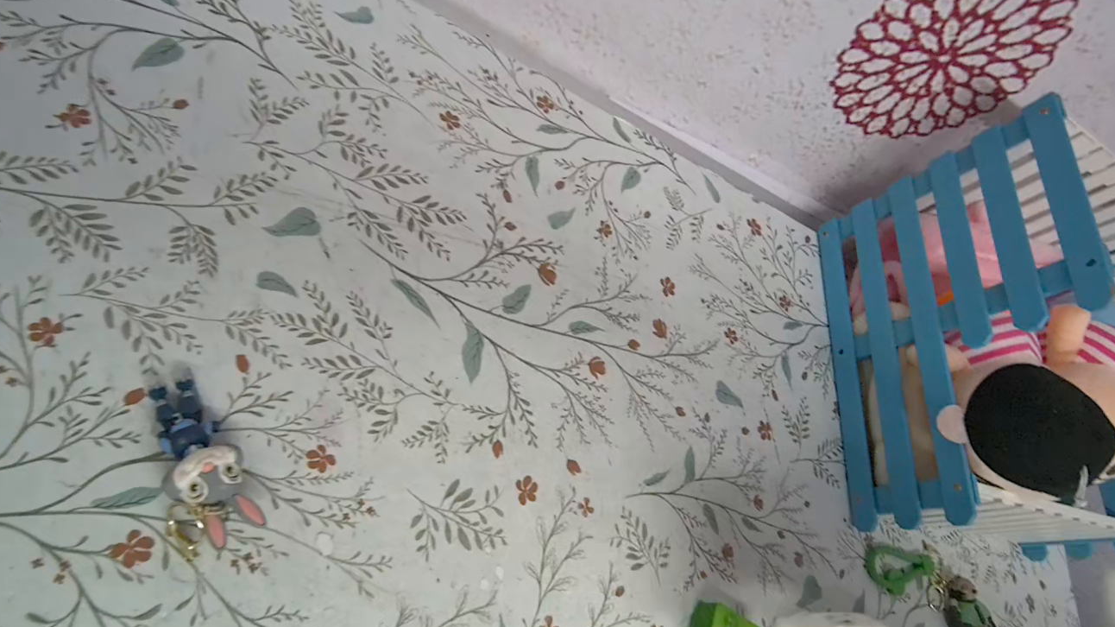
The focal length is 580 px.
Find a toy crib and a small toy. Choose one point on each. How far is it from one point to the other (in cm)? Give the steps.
Toy crib: pixel (1057, 191), depth ≈ 43.8 cm
Small toy: pixel (206, 479), depth ≈ 27.2 cm
Gap in the image plane ≈ 57.2 cm
Depth gap = 43.8 - 27.2 = 16.6 cm
Total distance = sqrt(gap in the image plane^2 + depth gap^2) = sqrt(57.2^2 + 16.6^2) = 59.6 cm
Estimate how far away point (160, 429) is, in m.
0.288
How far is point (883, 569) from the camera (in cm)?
52.1
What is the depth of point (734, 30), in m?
0.491
